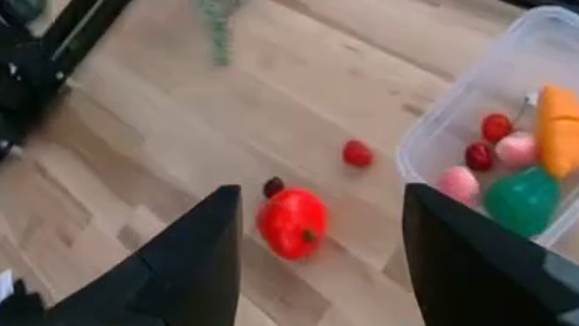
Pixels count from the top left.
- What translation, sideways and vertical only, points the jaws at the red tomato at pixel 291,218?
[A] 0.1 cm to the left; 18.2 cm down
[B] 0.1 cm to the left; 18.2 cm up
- A
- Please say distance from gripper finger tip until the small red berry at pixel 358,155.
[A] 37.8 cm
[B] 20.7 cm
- A
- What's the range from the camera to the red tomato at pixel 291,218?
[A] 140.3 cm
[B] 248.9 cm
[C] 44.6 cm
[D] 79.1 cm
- C
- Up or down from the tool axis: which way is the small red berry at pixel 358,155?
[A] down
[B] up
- A
